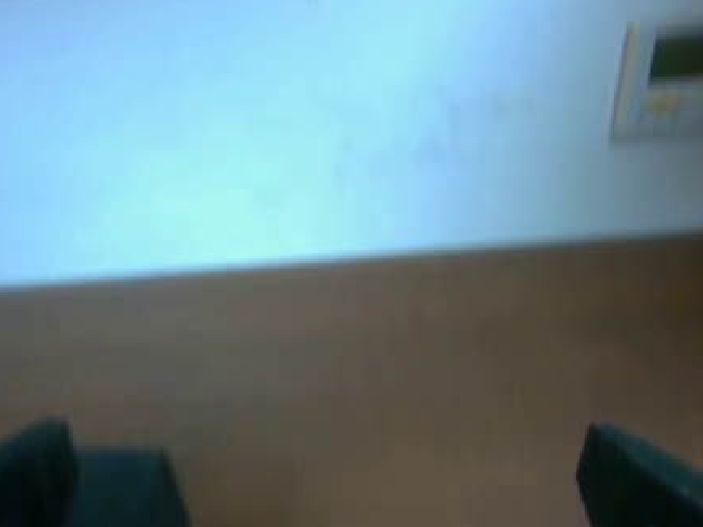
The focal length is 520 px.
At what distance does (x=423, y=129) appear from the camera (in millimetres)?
630

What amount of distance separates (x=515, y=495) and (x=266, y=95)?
47.5cm

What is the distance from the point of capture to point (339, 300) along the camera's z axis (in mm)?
610

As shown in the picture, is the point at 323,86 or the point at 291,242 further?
the point at 291,242

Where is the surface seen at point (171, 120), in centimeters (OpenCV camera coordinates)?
(-21.3, -17.0, 60.8)

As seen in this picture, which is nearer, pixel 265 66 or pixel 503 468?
pixel 503 468

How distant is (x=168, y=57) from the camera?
0.572m

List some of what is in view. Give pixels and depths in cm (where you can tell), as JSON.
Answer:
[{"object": "wall panel", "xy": [687, 74], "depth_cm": 60.1}, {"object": "container", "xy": [121, 493]}]

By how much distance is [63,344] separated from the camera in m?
0.570

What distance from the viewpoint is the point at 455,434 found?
42.9cm

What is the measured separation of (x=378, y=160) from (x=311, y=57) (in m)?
0.145

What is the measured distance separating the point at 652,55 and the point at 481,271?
303mm

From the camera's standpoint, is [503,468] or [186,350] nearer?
[503,468]

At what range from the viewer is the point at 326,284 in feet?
2.101

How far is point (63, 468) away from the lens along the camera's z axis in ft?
0.293

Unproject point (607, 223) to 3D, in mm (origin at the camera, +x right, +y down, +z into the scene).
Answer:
(333, -53, 698)

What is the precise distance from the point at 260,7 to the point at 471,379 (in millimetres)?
438

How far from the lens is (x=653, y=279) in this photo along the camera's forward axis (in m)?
0.602
